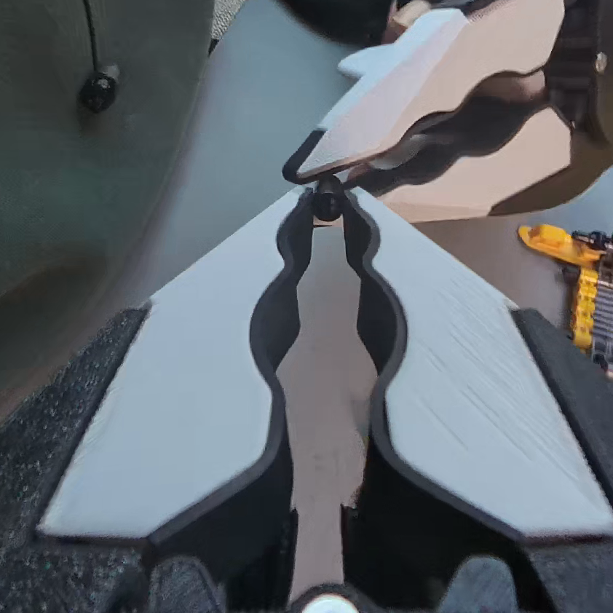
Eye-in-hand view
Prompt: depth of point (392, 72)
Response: 15.1 cm

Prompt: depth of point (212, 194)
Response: 27.6 cm

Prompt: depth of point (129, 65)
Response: 24.1 cm

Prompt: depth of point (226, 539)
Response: 7.2 cm

